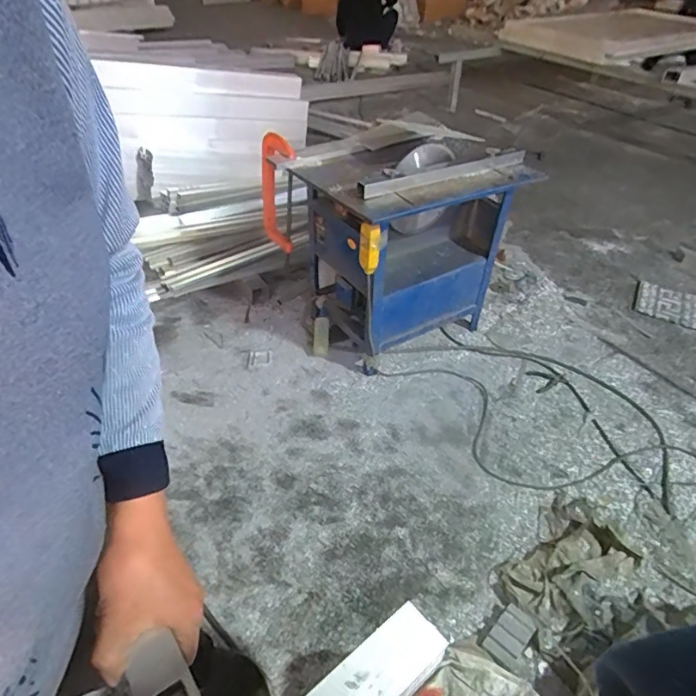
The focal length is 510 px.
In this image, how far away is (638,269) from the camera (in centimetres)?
209.6

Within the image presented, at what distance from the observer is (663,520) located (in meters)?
1.327

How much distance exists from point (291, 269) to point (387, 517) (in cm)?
111.2

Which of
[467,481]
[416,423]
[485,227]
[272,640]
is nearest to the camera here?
[272,640]

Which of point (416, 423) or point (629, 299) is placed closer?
point (416, 423)

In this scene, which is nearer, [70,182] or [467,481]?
[70,182]

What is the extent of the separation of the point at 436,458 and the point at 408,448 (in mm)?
85

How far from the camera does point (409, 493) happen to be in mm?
1392

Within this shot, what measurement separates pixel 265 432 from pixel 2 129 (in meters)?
1.365

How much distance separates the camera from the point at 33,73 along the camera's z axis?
0.749ft

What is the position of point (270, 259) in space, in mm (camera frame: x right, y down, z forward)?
(-311, -352, 2024)

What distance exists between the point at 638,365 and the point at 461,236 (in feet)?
2.475

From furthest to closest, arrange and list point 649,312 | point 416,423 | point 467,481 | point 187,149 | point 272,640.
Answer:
point 187,149
point 649,312
point 416,423
point 467,481
point 272,640

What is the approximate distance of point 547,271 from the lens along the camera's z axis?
2106 mm

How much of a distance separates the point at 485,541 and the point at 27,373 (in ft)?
4.188

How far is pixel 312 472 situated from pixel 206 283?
37.96 inches

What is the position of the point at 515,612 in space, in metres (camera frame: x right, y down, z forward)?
(0.379, 0.600, 1.150)

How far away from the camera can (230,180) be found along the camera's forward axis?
2.264 metres

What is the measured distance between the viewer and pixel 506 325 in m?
1.892

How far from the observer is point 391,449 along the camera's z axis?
1.504 meters

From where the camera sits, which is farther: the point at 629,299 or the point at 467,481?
the point at 629,299

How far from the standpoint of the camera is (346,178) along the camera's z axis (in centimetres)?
150.2

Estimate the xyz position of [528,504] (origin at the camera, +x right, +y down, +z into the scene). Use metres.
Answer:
(0.491, 0.426, 1.375)
